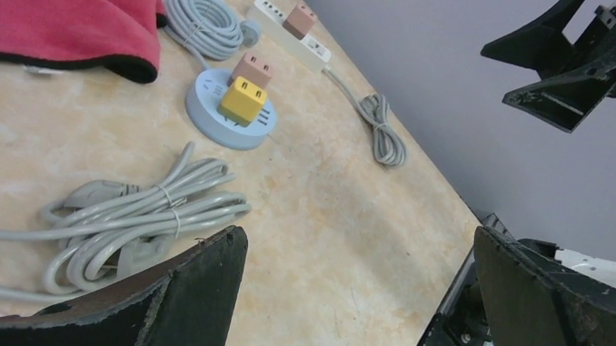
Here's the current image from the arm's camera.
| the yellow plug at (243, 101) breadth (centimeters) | 4 |
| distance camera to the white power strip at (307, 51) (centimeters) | 70 |
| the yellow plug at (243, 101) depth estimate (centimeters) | 44 |
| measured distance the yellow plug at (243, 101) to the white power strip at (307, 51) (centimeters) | 29 |
